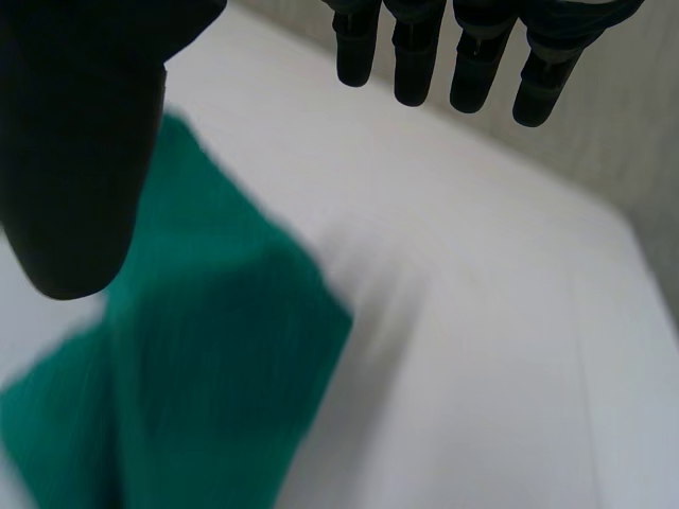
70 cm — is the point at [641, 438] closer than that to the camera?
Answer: Yes
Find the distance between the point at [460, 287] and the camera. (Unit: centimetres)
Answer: Approx. 37.5 cm
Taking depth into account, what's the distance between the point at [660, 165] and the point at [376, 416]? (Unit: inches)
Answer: Approx. 23.9 in
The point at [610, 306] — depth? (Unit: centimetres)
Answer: Approx. 45.1 cm
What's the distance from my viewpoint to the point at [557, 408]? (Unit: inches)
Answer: Approx. 12.7 in
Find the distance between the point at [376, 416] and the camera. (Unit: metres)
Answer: Approx. 0.263 m
